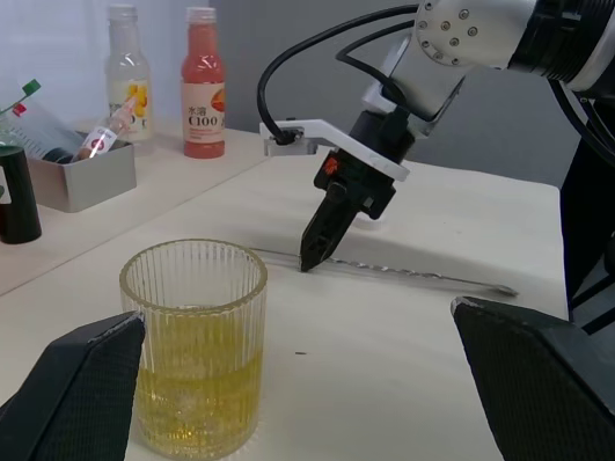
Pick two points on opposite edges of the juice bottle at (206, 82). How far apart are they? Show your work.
Actual size ≈ 5.9 cm
Edges: (182, 82), (224, 82)
Size in the image = 224 − 182 = 42 px
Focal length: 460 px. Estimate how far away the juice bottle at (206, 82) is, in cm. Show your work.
Depth = focal length × actual size ÷ size in the image = 460 × 5.9 ÷ 42 = 64.6 cm
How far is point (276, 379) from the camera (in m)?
0.285
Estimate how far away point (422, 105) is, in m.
0.331
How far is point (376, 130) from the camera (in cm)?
34.1
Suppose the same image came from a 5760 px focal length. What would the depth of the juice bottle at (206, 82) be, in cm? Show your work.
Depth = focal length × actual size ÷ size in the image = 5760 × 5.9 ÷ 42 = 809.1 cm
